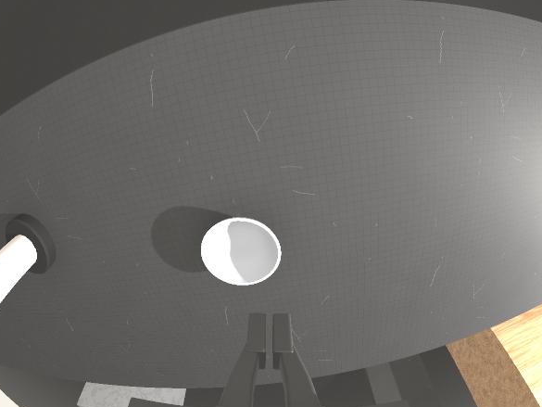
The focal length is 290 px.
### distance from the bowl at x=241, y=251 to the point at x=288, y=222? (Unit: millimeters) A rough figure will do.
62 mm

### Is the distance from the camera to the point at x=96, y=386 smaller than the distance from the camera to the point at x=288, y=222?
No

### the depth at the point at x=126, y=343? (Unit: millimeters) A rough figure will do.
398 mm, roughly.

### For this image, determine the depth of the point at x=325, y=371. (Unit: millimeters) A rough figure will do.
Roughly 430 mm from the viewpoint.

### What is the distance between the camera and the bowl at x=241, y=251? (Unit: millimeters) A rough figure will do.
It's about 321 mm away.

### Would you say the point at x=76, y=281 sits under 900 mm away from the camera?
Yes

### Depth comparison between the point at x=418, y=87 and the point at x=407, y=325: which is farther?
I'd go with the point at x=407, y=325.

